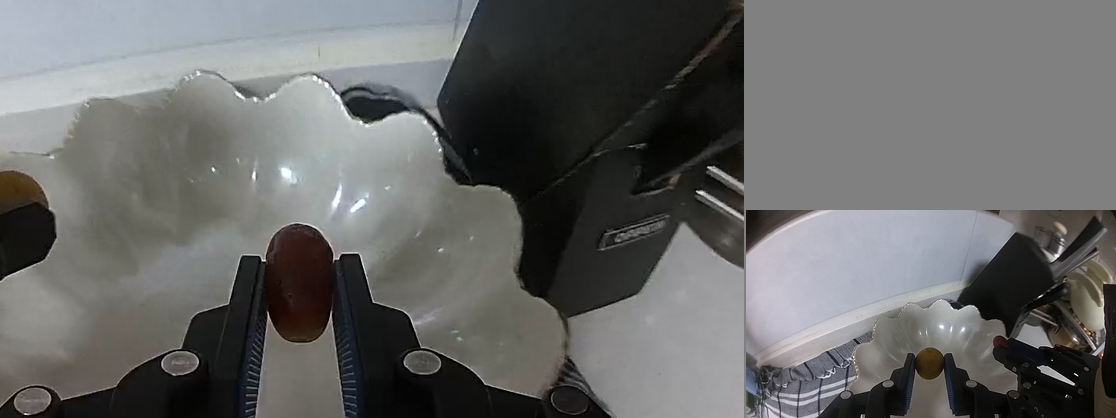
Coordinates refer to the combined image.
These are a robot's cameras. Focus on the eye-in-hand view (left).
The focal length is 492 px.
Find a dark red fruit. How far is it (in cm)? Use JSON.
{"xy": [298, 292], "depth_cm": 11.8}
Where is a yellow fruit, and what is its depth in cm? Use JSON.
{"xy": [5, 192], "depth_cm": 12.5}
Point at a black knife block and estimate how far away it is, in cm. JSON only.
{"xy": [579, 35], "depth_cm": 15.0}
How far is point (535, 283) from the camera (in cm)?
20.7
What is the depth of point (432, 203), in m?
0.226
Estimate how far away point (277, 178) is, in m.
0.267
